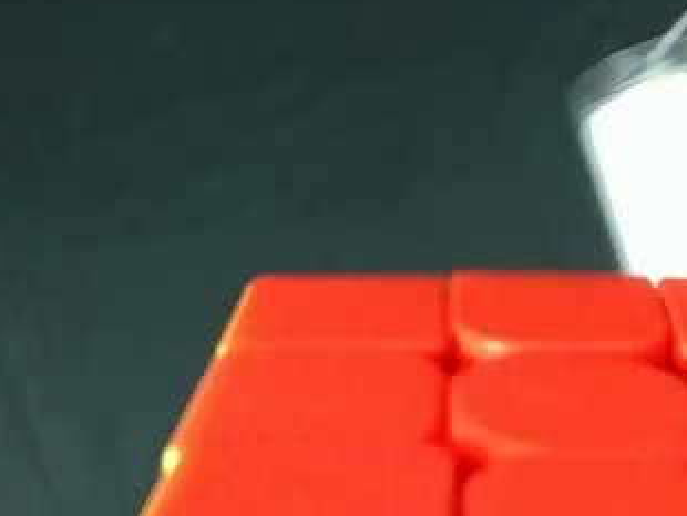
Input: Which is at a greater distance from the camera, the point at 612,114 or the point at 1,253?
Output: the point at 1,253
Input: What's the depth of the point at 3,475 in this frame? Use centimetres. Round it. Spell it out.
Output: forty-five centimetres
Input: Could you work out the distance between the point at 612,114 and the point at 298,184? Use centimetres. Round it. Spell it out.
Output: eleven centimetres
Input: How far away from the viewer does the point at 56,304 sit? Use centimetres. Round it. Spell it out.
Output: forty-six centimetres
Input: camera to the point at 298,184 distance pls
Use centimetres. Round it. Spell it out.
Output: forty-four centimetres
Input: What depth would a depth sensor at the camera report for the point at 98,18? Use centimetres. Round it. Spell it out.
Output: forty-seven centimetres
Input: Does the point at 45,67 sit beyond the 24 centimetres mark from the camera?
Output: yep
